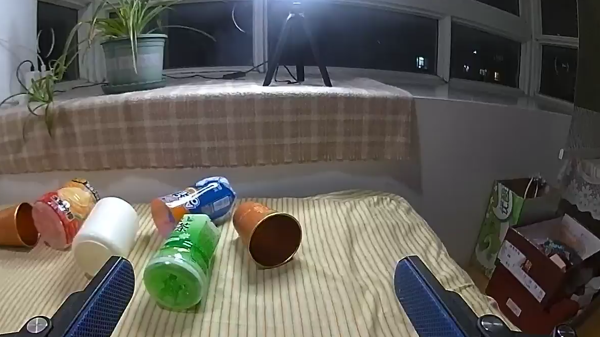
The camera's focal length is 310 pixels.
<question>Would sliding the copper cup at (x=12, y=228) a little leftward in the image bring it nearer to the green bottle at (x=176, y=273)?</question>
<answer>no</answer>
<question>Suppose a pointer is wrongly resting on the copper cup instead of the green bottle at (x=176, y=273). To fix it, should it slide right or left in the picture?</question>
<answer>right</answer>
